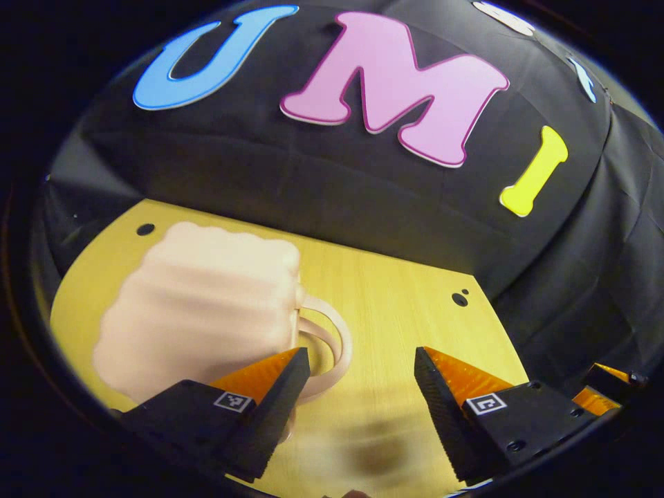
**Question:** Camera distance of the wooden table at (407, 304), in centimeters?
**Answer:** 49.7

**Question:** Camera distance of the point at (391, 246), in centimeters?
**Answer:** 56.6

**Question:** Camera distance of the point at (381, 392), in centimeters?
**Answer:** 30.5

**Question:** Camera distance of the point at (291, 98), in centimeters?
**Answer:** 30.0

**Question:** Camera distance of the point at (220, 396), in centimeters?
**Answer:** 6.2

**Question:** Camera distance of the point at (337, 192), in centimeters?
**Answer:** 45.5

